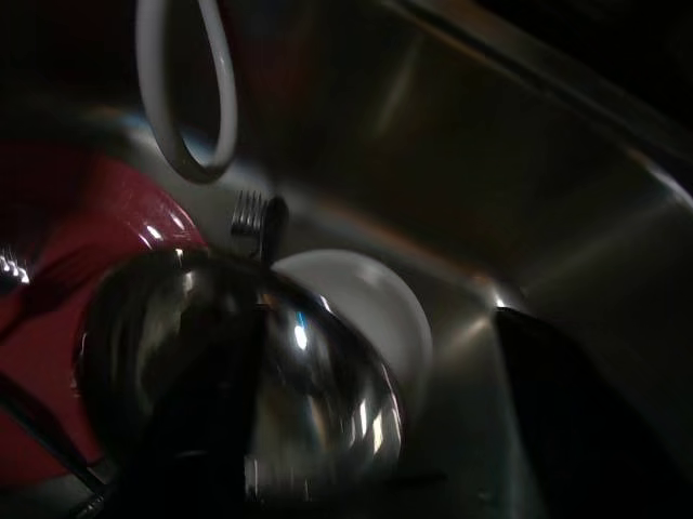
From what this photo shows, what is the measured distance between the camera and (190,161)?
0.200 metres

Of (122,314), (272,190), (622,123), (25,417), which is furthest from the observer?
(272,190)

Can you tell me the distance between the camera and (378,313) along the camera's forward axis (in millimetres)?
280

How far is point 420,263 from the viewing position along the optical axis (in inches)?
14.98

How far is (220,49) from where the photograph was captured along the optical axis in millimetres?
262

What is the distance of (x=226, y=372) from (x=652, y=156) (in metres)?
0.329

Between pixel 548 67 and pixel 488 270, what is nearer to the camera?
pixel 548 67

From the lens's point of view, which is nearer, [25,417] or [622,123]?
[25,417]

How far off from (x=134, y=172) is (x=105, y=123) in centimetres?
4.4

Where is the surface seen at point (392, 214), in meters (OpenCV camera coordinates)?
(0.040, -0.035, 0.368)

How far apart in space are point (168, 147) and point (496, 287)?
0.967 ft

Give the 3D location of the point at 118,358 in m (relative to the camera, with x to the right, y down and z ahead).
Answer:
(-0.084, 0.038, 0.160)

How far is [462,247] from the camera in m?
0.375

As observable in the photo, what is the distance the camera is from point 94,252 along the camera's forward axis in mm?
289

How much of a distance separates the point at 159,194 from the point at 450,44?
0.227m

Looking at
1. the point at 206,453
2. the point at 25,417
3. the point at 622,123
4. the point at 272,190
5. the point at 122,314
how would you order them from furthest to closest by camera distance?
the point at 272,190 → the point at 622,123 → the point at 25,417 → the point at 122,314 → the point at 206,453

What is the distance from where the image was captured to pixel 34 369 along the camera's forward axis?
24.7 centimetres

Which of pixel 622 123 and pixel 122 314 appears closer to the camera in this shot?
pixel 122 314

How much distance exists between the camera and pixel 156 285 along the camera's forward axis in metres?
0.153

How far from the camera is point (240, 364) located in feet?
0.276

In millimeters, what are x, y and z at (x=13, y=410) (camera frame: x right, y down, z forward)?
(-182, 85, 236)

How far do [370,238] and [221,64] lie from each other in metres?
0.180

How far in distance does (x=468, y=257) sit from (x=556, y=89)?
151mm
